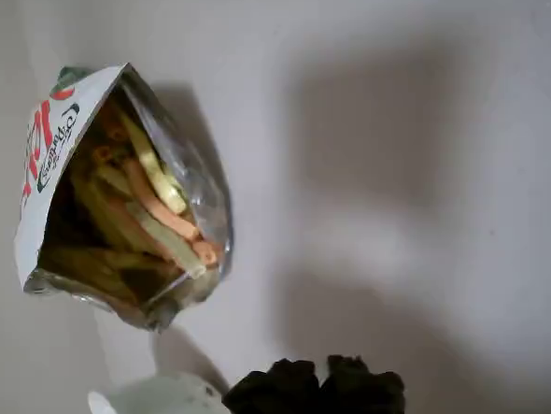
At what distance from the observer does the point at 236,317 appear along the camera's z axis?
24.0 cm

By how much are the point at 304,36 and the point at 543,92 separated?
76 millimetres

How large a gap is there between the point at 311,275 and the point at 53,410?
1.269ft

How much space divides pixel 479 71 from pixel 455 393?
0.341ft

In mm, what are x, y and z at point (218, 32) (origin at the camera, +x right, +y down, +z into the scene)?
(-22, -65, 180)

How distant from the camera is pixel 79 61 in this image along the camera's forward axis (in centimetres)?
29.3

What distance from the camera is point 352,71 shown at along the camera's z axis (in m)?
0.141

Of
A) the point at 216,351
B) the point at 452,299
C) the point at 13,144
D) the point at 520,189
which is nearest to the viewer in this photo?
the point at 520,189

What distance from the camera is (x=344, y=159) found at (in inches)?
6.13

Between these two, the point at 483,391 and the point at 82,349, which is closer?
the point at 483,391

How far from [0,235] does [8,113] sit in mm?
111

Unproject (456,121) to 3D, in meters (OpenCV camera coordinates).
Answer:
(0.045, -0.022, 0.122)

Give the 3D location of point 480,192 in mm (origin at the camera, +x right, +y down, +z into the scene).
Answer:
(52, -4, 123)

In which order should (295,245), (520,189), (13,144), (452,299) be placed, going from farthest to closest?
(13,144) → (295,245) → (452,299) → (520,189)

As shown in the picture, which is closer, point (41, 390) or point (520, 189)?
point (520, 189)

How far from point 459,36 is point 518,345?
8.7 cm

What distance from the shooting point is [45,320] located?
43.0 cm

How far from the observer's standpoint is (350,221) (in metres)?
0.163

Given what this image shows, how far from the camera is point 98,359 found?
466 millimetres

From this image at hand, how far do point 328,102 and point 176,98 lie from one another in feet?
0.288

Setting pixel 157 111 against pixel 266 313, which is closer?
pixel 157 111

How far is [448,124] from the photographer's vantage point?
0.407 ft

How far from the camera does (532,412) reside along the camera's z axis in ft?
0.424
